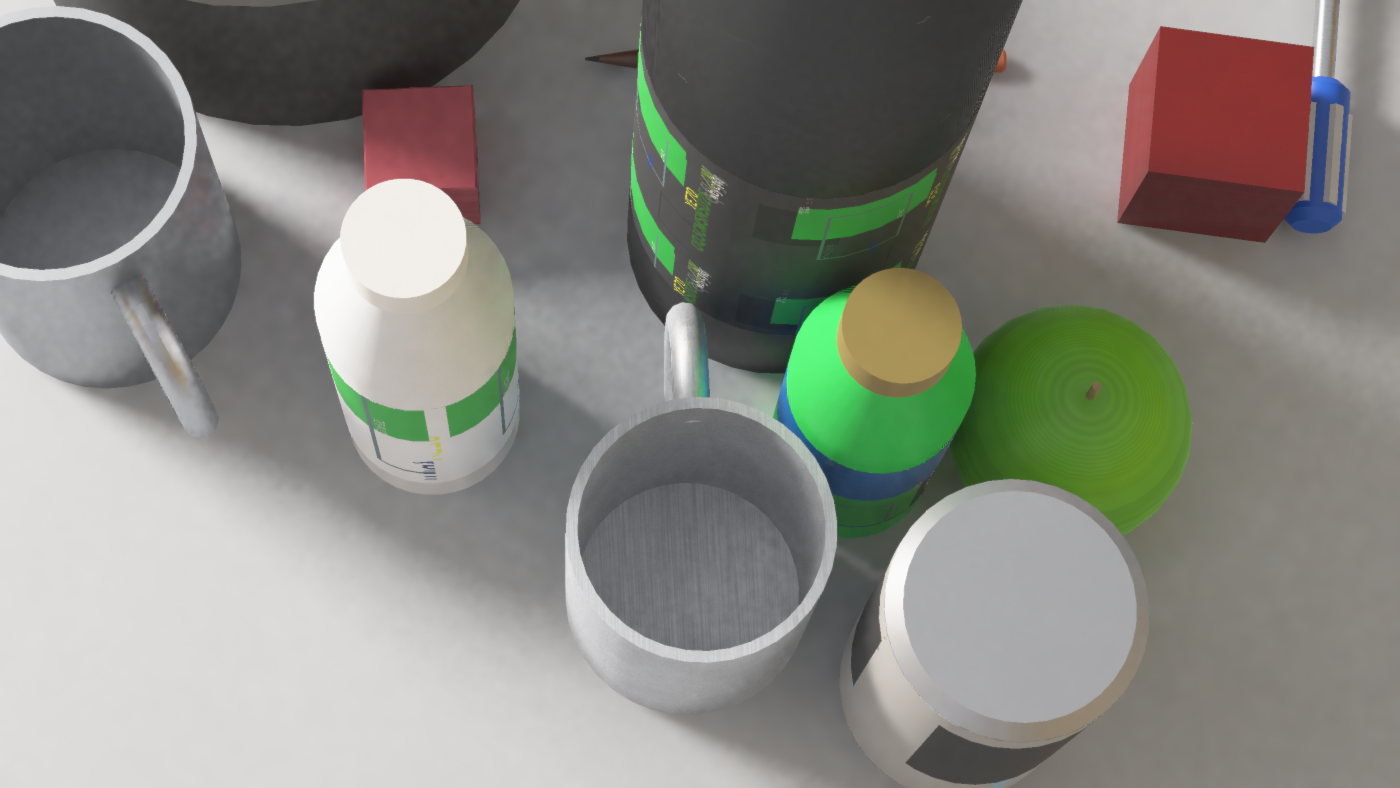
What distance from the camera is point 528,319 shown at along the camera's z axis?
0.808 meters

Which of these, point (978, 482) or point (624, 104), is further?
point (624, 104)

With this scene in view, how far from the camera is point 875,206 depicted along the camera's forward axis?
0.671m

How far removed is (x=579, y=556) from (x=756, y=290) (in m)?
0.090

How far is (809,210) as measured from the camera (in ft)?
2.186

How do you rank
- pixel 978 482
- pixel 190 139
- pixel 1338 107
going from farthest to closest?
pixel 1338 107, pixel 978 482, pixel 190 139

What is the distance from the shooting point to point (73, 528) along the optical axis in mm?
784

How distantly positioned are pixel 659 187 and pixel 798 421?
0.072m

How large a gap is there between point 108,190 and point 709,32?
0.281m

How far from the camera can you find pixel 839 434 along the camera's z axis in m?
0.701

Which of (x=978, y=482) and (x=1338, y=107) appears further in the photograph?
(x=1338, y=107)

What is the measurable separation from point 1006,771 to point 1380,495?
166mm

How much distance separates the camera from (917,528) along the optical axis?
26.51 inches

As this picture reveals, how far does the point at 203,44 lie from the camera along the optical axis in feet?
2.490

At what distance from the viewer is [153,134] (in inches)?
31.16

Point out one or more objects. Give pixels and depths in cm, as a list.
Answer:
- can [993,637]: 66.4 cm
- block [1216,134]: 78.5 cm

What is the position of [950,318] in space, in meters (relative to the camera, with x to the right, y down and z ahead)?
(0.062, -0.019, 0.673)

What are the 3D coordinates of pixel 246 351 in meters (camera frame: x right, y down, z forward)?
(-0.134, -0.013, 0.801)
